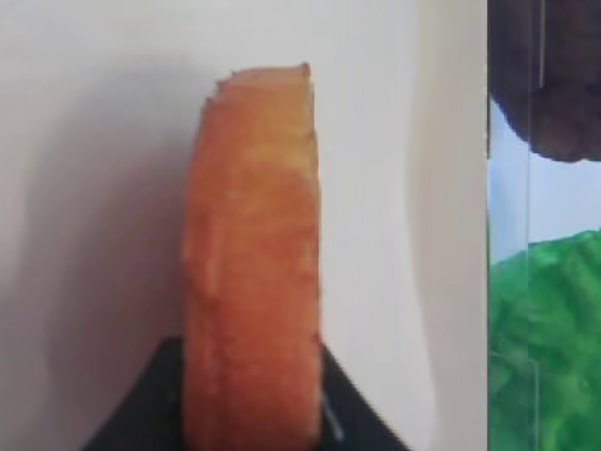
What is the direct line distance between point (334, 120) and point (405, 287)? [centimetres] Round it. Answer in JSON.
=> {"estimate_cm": 6}
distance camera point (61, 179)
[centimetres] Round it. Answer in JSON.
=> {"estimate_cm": 13}
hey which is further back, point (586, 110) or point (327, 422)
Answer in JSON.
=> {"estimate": "point (586, 110)"}
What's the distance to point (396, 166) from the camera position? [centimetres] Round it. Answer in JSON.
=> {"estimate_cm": 21}
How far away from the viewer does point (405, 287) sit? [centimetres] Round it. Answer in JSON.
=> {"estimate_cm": 22}
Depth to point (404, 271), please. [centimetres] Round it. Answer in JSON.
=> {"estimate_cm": 22}
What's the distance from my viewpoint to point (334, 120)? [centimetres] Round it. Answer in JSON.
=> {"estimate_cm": 19}
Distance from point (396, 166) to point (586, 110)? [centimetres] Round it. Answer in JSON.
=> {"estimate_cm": 5}
